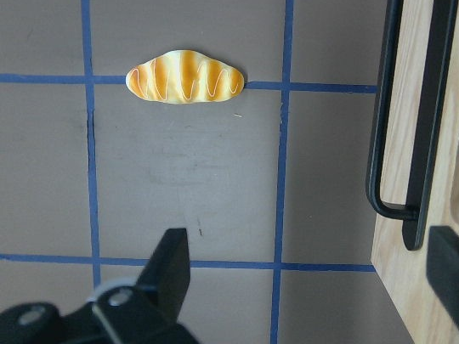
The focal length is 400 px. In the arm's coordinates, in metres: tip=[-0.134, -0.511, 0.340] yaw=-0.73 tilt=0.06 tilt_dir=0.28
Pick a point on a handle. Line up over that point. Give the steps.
Handle: at (388, 106)
Going straight down, the gripper lands at: (285, 128)
Offset right in the image ≈ 0.061 m
Offset up in the image ≈ 0.044 m
Image right, in the arm's axes = (cos(yaw), sin(yaw)) = (cos(-0.73), sin(-0.73)) = (0.745, -0.667)
Image up, in the arm's axes = (-sin(yaw), cos(yaw)) = (0.667, 0.745)
Move = offset right × image right + offset up × image up = 0.061 × (0.745, -0.667) + 0.044 × (0.667, 0.745) = (0.075, -0.008) m
New position = tip + move = (-0.134, -0.511) + (0.075, -0.008) = (-0.059, -0.519) m
Length of the move = √(0.075² + (-0.008)²) = 0.075 m
Already lined up (within 0.02 m)? 0.075 ≥ 0.02, so no
